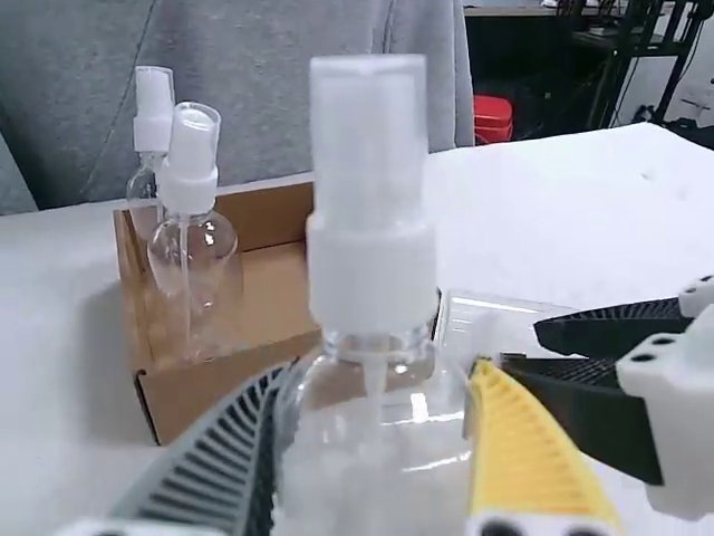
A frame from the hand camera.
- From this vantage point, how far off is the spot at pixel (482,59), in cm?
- ~187.3 cm.
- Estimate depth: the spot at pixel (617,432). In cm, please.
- ~12.9 cm.
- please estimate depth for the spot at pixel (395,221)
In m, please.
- ~0.113 m.
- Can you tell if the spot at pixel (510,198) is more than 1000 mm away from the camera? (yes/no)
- No.
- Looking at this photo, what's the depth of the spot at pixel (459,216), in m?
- ~0.451 m.
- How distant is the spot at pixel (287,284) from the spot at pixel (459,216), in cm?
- ~18.2 cm.
